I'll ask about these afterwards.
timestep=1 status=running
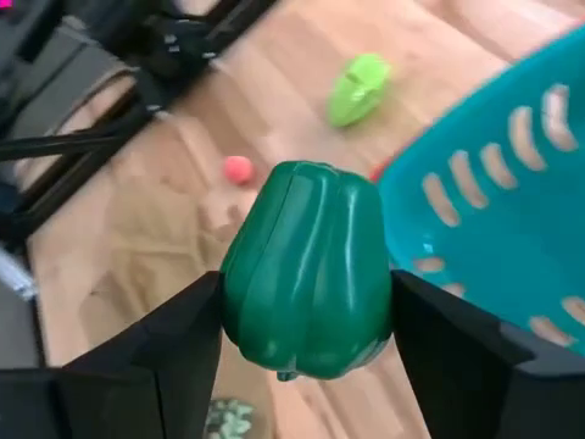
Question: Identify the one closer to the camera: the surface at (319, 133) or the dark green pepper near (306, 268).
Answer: The dark green pepper near (306, 268) is closer.

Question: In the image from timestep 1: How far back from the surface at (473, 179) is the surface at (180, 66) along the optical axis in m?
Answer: 0.207 m, approximately.

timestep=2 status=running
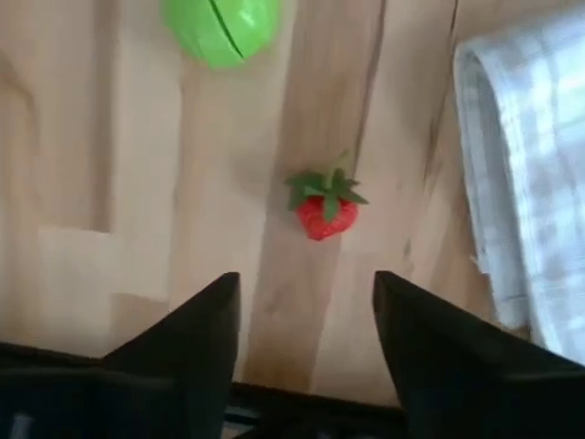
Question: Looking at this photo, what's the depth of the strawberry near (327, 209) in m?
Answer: Roughly 0.188 m from the viewpoint.

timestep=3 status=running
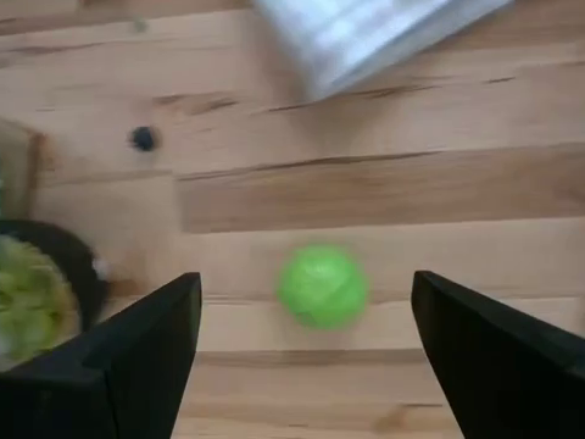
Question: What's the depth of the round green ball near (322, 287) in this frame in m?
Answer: The depth is 0.224 m.

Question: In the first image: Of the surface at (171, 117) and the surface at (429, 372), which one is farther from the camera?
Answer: It would be the surface at (171, 117).

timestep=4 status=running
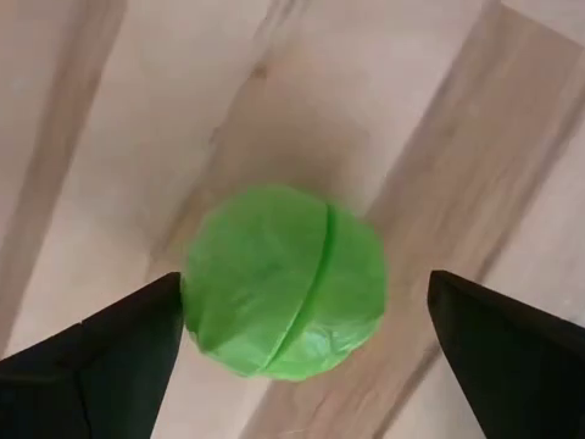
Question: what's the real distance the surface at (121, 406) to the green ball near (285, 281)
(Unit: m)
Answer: Somewhere around 0.041 m.

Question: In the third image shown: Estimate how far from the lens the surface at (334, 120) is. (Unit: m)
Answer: It's 0.240 m away.

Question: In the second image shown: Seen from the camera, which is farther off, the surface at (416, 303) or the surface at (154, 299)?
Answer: The surface at (154, 299).

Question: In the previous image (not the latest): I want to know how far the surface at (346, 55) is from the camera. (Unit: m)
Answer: 0.200 m, roughly.

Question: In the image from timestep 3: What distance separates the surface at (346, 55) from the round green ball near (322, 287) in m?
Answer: I'd say 0.123 m.

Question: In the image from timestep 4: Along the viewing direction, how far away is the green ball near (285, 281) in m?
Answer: That's 0.091 m.

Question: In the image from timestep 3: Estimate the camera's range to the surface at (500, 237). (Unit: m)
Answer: 0.254 m.

